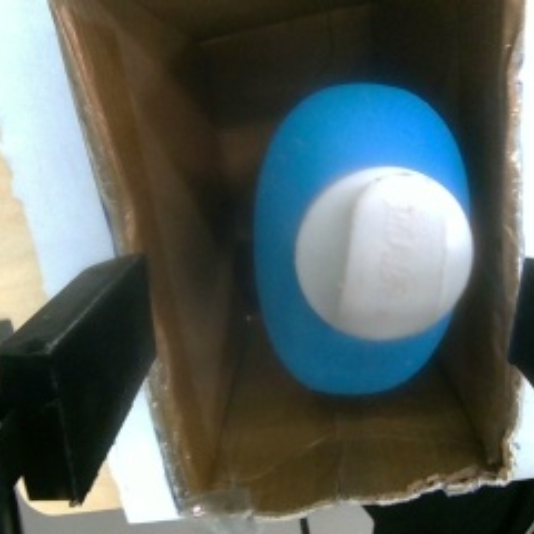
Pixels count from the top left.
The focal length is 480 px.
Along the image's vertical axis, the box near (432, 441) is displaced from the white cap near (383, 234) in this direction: down.
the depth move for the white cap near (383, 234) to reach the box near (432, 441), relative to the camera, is farther
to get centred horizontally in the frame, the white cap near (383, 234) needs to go left.
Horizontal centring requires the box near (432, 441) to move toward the left.
